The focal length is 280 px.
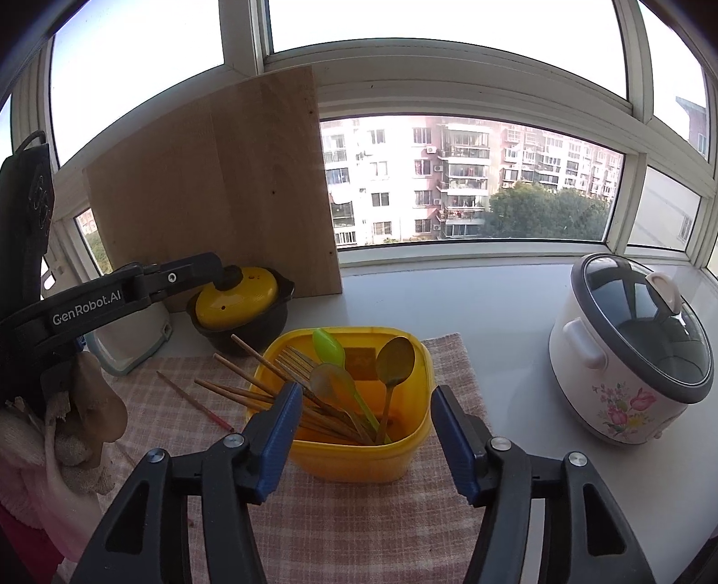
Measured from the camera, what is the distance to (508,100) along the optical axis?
358 millimetres

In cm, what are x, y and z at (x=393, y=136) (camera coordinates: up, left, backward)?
(29.9, -6.5, -47.8)

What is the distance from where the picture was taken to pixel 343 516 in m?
0.224

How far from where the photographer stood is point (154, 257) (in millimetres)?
478

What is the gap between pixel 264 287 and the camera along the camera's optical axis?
420 millimetres

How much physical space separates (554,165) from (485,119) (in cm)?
21.3

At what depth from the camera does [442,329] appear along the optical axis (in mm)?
434

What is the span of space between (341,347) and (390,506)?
0.181 metres

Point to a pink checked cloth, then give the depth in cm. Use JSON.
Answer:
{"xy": [361, 535], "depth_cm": 20.6}

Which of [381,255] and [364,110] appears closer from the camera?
[364,110]

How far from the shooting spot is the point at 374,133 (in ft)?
1.554

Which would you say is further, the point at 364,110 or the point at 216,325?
the point at 364,110

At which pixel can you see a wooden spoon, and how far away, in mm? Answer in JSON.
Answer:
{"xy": [394, 362], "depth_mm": 243}

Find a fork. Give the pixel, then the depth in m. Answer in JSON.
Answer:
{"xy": [294, 357], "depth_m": 0.249}

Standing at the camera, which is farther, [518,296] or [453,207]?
[453,207]

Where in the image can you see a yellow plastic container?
(361, 462)

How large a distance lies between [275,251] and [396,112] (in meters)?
0.336

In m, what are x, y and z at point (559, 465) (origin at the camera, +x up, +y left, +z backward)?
(-0.055, -0.066, -0.060)

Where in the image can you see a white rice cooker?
[634, 352]

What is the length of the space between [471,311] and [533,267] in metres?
0.246

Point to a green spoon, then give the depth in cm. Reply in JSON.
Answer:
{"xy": [329, 346], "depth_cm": 24.7}

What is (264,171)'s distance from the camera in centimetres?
41.1

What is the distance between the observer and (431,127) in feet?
1.521
